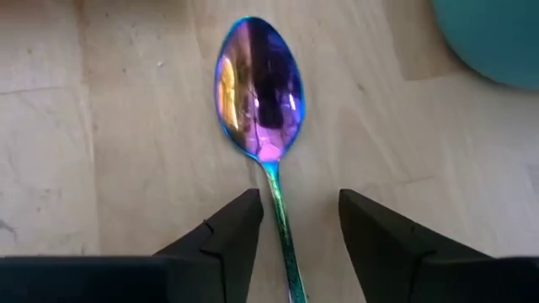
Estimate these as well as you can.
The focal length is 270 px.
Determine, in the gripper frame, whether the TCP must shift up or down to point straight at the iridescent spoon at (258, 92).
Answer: up
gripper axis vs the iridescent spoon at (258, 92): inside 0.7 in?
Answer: nope
